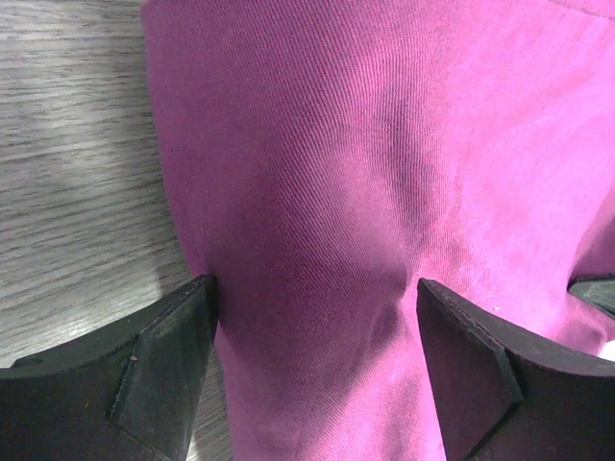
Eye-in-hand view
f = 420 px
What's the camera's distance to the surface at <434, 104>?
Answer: 12.5 centimeters
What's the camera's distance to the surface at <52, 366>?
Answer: 6.7 centimeters
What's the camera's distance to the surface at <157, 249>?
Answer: 15.2 centimeters
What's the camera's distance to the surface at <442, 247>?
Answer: 16.2 centimeters
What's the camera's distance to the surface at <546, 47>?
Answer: 17.0 centimeters
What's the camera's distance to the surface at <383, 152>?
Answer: 12.0 centimeters
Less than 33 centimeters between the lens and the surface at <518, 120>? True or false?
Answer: true
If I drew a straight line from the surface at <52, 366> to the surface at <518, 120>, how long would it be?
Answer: 18.9 centimeters
